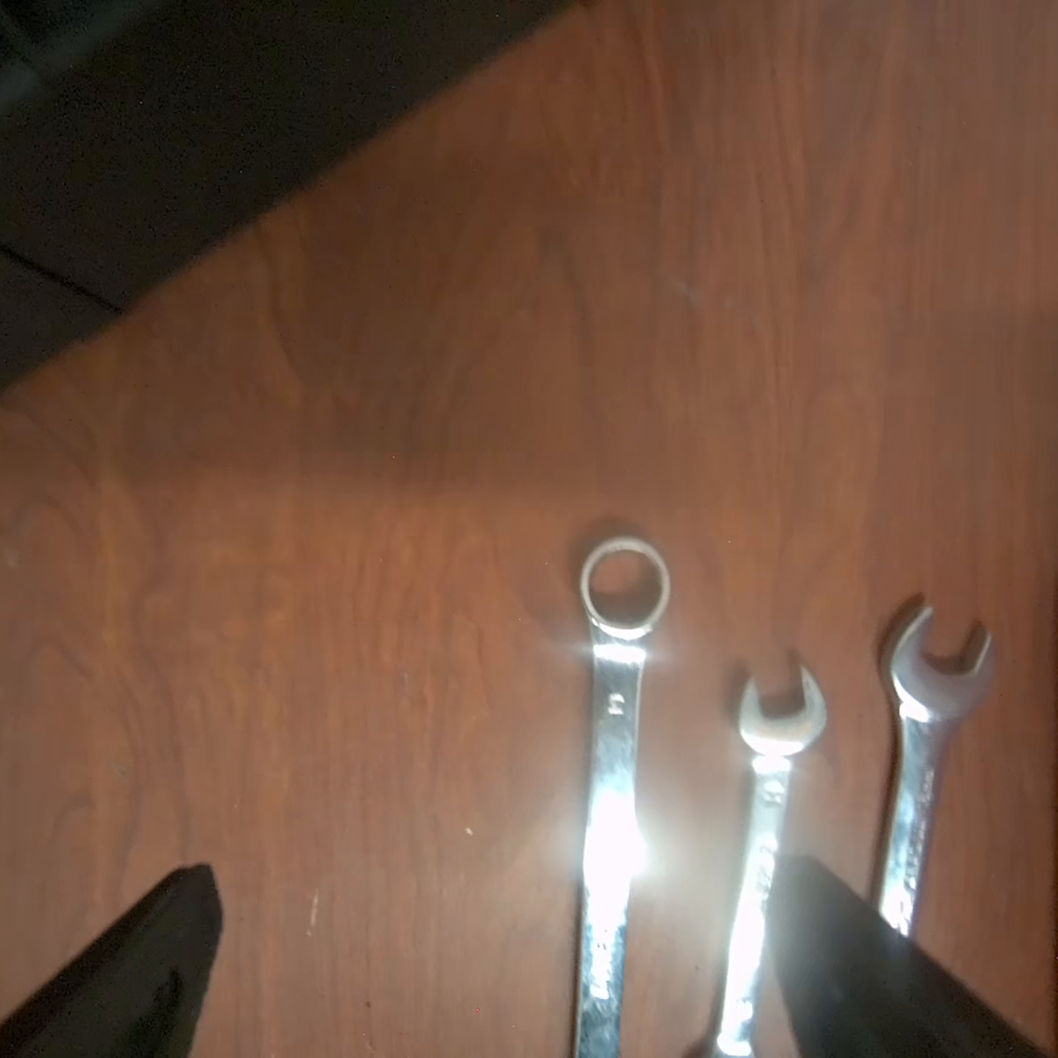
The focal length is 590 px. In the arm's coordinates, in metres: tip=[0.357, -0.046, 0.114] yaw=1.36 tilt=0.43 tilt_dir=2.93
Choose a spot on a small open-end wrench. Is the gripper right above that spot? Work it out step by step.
Small open-end wrench: pixel (769, 787)
Spot straight below the gripper: (504, 676)
Gap right in the picture: about 0.091 m
Gap up in the picture: about -0.036 m
Picture right, in the arm's axes = (cos(yaw), sin(yaw)) = (cos(1.36), sin(1.36)) = (0.209, 0.978)
Picture up, in the arm's axes = (-sin(yaw), cos(yaw)) = (-0.978, 0.209)
Move = gap right * picture right + gap up * picture up = 0.091 * (0.209, 0.978) + (-0.036) * (-0.978, 0.209) = (0.054, 0.081) m
New position = tip + move = (0.357, -0.046) + (0.054, 0.081) = (0.411, 0.035) m
Distance to move = sqrt(0.054^2 + 0.081^2) = 0.097 m
Lined up (within 0.02 m)? 0.097 >= 0.02, so no
